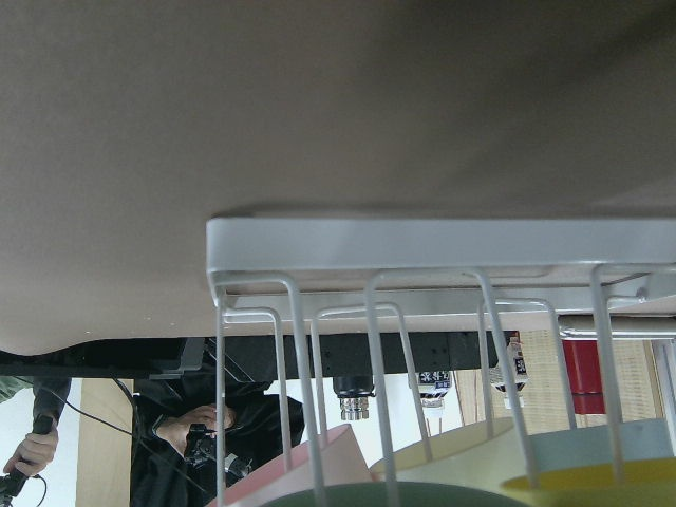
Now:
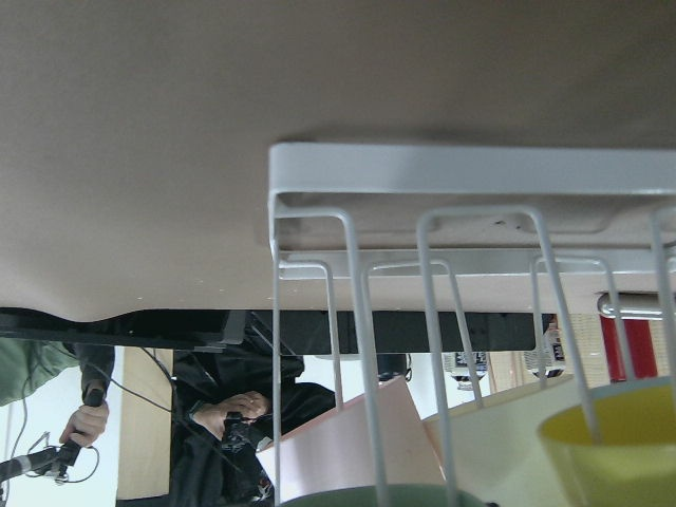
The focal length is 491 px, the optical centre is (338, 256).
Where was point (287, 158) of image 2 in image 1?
[226, 234]
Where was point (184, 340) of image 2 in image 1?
[139, 368]
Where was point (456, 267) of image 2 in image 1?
[406, 309]
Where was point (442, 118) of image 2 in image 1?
[380, 196]
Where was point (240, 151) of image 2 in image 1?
[173, 223]
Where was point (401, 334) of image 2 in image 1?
[363, 357]
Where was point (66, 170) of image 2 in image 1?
out of view
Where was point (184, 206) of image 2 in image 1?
[122, 265]
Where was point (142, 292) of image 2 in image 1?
[90, 327]
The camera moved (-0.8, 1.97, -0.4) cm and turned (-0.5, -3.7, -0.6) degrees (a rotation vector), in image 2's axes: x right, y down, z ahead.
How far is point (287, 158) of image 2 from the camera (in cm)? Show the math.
Same point in image 1: (226, 234)
Lens distortion: small
With the camera's turn undone = (226, 234) rotated by (0.5, 3.7, 0.6) degrees = (259, 229)
Parallax in y = 229 - 158 = 71 px
Pixels from centre = 229 - 256 = -27 px
Depth = (focal length * move down - pixels from centre * move ahead) / parallax = (491 * 1.97 - (-27) * (-0.4)) / 71 = (967.27 - 10.8) / 71 = 956.47 / 71 = 13.5 cm
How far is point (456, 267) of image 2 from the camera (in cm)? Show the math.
Same point in image 1: (406, 309)
Lens distortion: small
With the camera's turn undone = (406, 309) rotated by (0.5, 3.7, 0.6) degrees = (438, 306)
Parallax in y = 306 - 267 = 39 px
Pixels from centre = 306 - 256 = 50 px
Depth = (focal length * move down - pixels from centre * move ahead) / parallax = (491 * 1.97 - 50 * (-0.4)) / 39 = (967.27 - (-20)) / 39 = 987.27 / 39 = 25.3 cm
